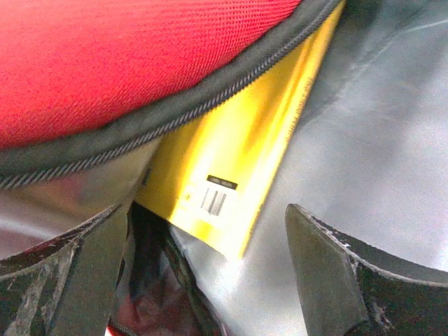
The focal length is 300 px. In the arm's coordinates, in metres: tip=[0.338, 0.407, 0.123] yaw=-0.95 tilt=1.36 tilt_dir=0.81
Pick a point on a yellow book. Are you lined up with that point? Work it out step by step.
Yellow book: pixel (247, 134)
Going straight down, the gripper lands at: (281, 236)
Gap right in the image ≈ -0.004 m
Gap up in the image ≈ 0.065 m
Image right, in the arm's axes = (cos(yaw), sin(yaw)) = (cos(-0.95), sin(-0.95)) = (0.582, -0.813)
Image up, in the arm's axes = (-sin(yaw), cos(yaw)) = (0.813, 0.582)
Move = gap right × image right + gap up × image up = -0.004 × (0.582, -0.813) + 0.065 × (0.813, 0.582) = (0.051, 0.041) m
Goal = tip + move = (0.338, 0.407) + (0.051, 0.041) = (0.389, 0.448) m
Length of the move = √(0.051² + 0.041²) = 0.065 m
Lined up (within 0.02 m)? 0.065 ≥ 0.02, so no
